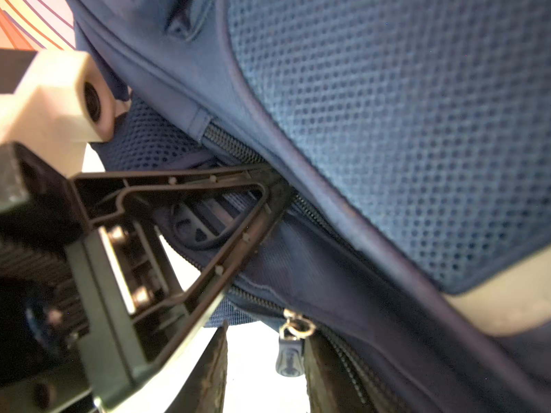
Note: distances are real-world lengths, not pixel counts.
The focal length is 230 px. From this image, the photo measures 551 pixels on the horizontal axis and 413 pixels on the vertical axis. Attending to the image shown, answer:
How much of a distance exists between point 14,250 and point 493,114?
0.386ft

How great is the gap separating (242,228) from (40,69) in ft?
0.373

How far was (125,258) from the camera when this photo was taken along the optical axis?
0.075m

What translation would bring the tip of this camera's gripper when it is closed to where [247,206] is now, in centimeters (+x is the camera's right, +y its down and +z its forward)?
(-1.1, -5.1, 0.3)

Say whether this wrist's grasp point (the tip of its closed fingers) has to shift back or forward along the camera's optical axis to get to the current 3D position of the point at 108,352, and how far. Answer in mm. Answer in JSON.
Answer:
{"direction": "back", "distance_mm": 34}

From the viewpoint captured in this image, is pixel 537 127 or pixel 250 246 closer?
pixel 537 127

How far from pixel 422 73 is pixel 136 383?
0.323 feet

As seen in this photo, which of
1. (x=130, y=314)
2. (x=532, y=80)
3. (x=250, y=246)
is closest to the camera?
(x=532, y=80)

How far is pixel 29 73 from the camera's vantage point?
100mm

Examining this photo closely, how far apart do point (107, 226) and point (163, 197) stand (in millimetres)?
21

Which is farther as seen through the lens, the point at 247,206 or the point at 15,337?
the point at 247,206

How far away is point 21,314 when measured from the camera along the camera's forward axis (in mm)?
64

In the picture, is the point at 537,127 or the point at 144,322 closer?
the point at 537,127

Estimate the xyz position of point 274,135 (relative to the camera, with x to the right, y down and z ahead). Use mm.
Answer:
(0, -17, 61)

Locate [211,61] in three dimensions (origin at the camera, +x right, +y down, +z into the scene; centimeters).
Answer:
(-1.9, -4.1, 7.0)

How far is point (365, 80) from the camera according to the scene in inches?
2.07

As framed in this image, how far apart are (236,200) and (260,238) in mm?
19

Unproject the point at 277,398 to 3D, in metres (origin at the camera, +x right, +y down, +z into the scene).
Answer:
(0.001, 0.112, 0.145)

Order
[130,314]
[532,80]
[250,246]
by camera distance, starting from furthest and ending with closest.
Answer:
1. [250,246]
2. [130,314]
3. [532,80]

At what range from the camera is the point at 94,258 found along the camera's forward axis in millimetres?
69

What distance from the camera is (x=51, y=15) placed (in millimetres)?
335

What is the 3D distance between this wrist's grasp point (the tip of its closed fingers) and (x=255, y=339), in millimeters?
71

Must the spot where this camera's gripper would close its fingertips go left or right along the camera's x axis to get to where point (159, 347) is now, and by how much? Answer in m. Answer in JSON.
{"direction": "left", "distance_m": 0.033}

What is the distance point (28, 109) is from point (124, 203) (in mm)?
64

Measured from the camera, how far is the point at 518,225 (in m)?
0.049

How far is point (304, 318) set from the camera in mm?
92

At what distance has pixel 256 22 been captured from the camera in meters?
0.059
